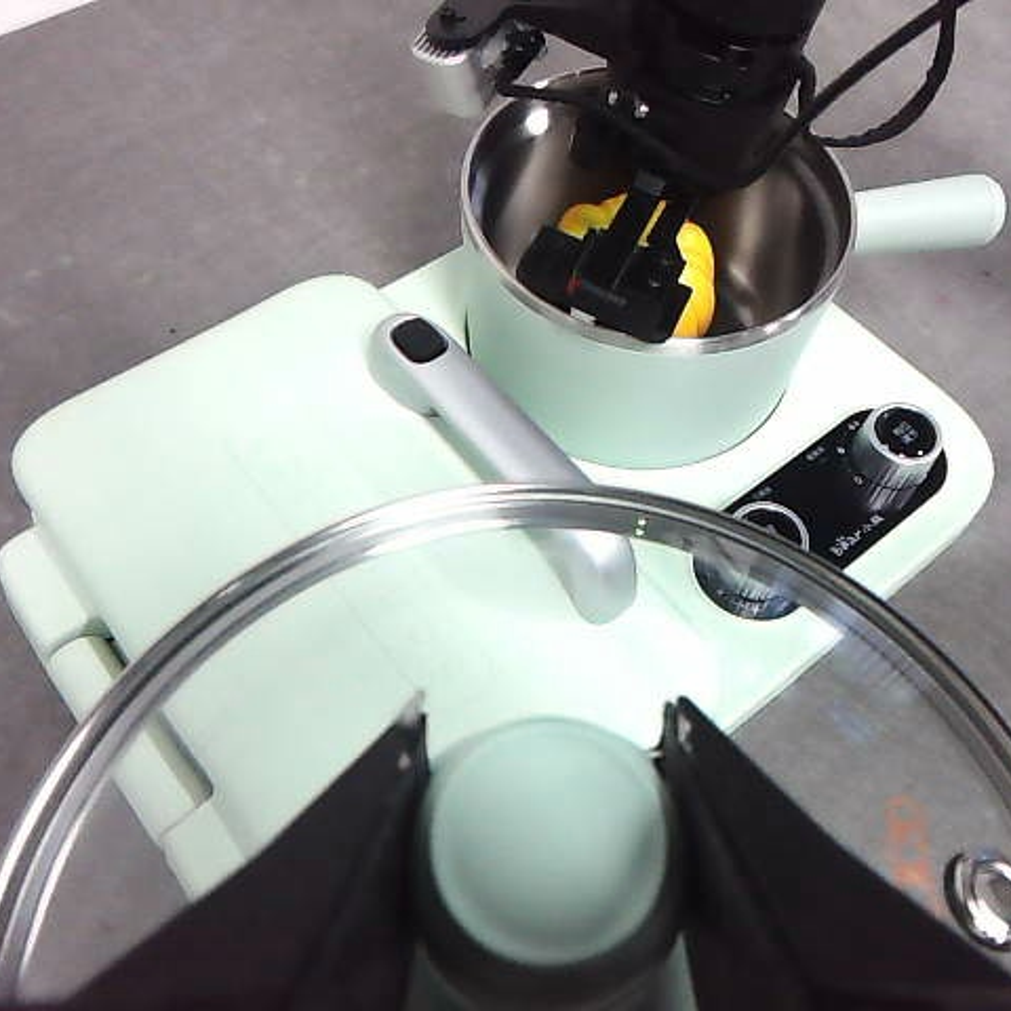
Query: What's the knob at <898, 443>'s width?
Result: 0.033 metres
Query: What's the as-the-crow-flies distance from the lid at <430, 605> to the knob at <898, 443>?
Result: 0.212 metres
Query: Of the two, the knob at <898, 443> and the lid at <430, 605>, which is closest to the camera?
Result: the lid
